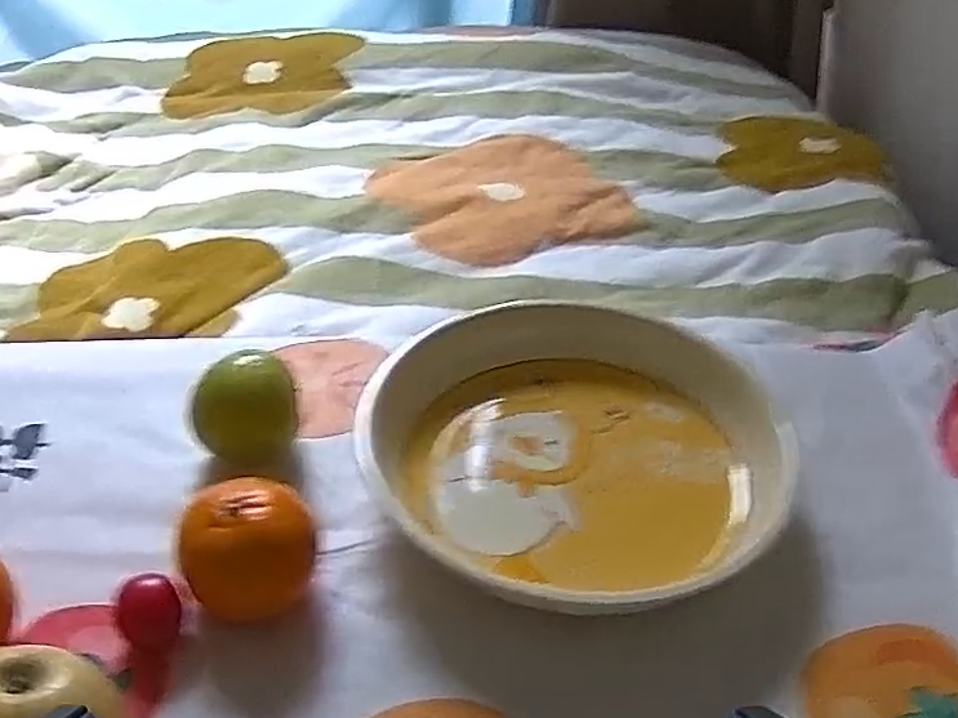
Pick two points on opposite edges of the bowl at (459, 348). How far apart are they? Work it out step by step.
True size ≈ 19.8 cm
Edge pixels: (356, 417), (792, 499)
Apparent size = √((792 - 356)² + (499 - 417)²) = 444 px
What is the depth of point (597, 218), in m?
0.98
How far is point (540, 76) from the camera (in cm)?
121.3
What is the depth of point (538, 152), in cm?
107.5
